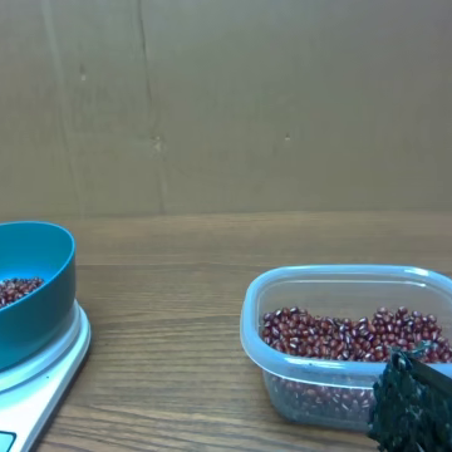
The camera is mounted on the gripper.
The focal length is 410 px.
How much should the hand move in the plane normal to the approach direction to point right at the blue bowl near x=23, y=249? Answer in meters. 0.167 m to the left, 0.123 m down.
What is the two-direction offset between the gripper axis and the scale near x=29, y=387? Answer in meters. 0.123 m to the left, 0.175 m down.
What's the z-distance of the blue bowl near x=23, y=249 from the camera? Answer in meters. 0.411 m.
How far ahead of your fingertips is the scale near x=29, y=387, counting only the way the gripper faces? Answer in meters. 0.161 m.
